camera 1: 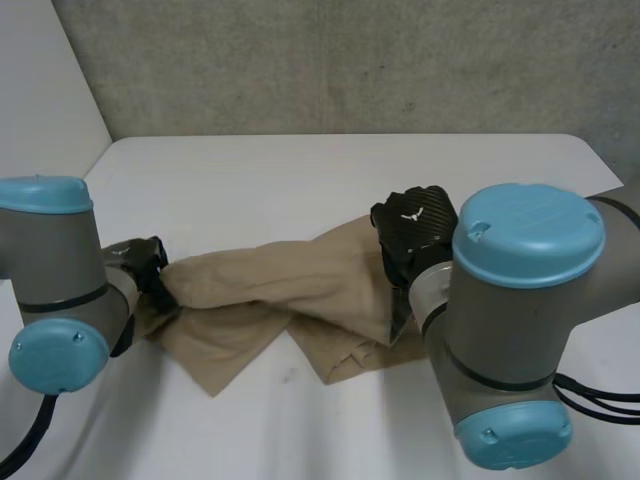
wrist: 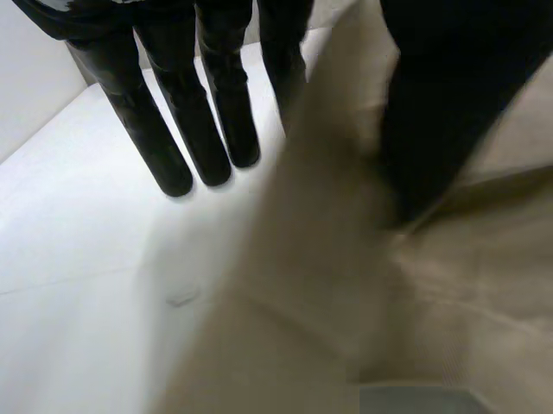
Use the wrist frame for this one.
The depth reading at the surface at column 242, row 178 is 351 mm.
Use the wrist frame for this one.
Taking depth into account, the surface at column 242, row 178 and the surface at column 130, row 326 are 171 mm apart.
